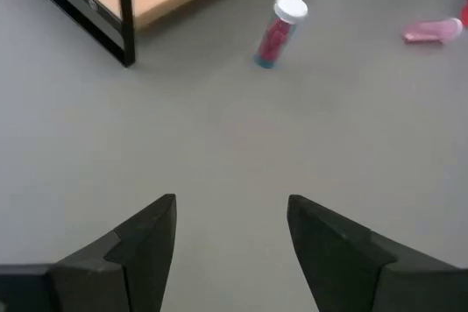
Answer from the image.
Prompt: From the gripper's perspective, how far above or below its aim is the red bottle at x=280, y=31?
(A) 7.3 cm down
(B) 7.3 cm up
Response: B

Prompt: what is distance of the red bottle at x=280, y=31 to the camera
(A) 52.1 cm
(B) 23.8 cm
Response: B

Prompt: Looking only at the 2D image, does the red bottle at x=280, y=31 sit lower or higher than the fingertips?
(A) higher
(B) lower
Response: A

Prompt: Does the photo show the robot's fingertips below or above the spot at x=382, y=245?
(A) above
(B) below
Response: A

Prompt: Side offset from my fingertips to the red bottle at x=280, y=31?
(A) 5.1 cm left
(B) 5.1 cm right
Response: B

